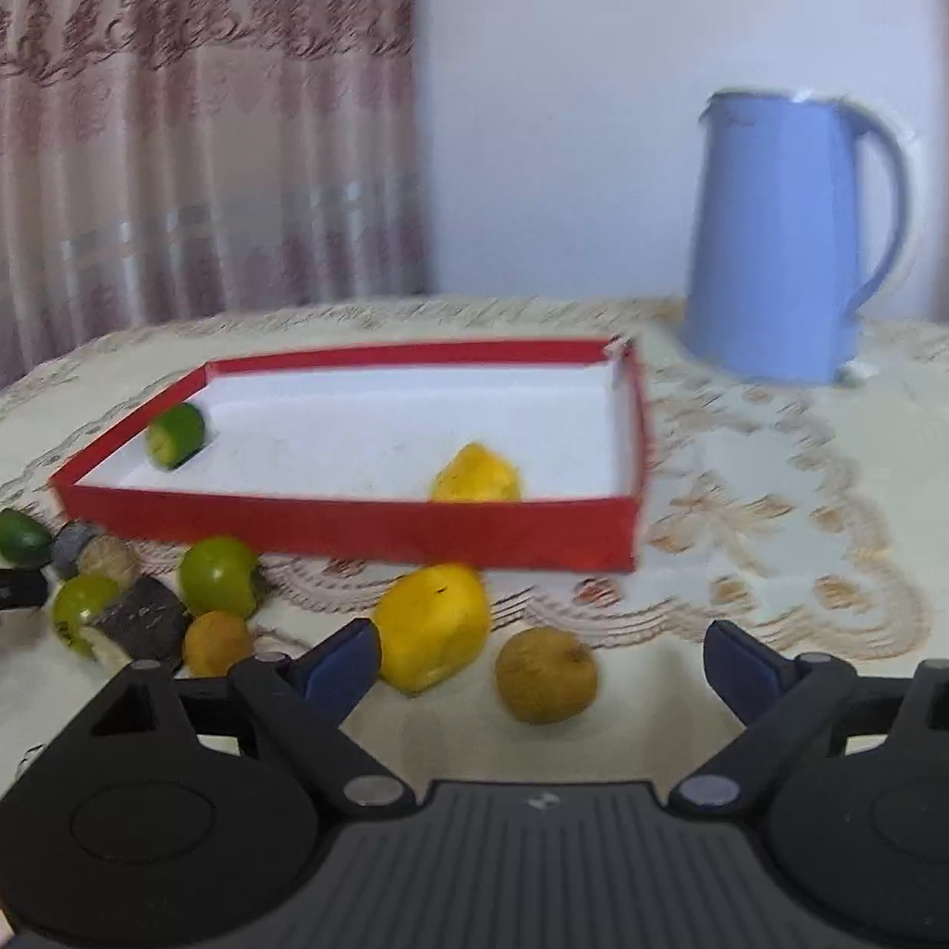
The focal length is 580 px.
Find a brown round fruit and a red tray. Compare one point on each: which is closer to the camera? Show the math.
Brown round fruit: pixel (546, 674), depth ≈ 15.5 cm
Red tray: pixel (345, 530), depth ≈ 22.0 cm
Compare the depths: 15.5 < 22.0
Closer: brown round fruit
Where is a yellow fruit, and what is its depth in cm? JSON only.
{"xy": [431, 626], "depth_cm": 17.3}
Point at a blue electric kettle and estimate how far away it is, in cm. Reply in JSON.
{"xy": [790, 239], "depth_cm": 36.2}
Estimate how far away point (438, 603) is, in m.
0.178
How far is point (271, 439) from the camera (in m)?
0.332
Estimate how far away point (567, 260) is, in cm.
118.7
